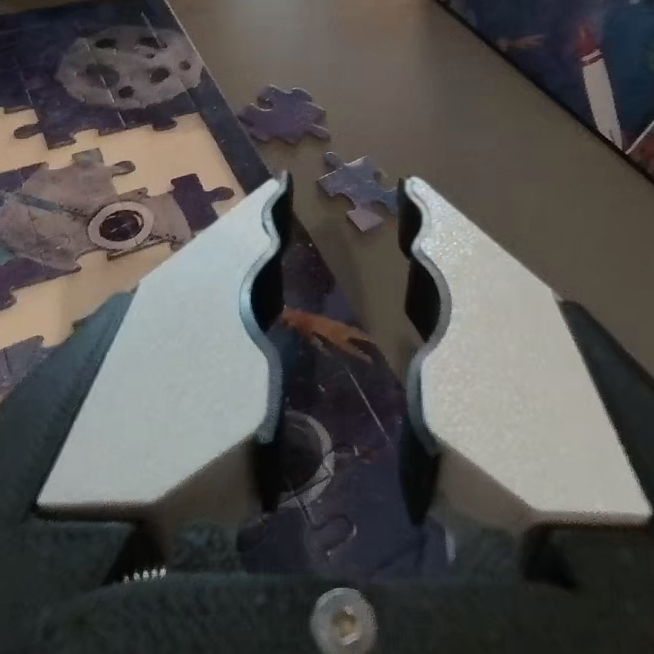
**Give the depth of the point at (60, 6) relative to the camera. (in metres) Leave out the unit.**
0.265

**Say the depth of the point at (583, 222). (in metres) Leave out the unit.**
0.231

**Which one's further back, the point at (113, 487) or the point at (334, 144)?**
point at (334, 144)

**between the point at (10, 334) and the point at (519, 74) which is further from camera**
point at (519, 74)

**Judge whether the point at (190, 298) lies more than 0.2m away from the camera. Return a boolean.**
False

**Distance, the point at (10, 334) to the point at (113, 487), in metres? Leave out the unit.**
0.143

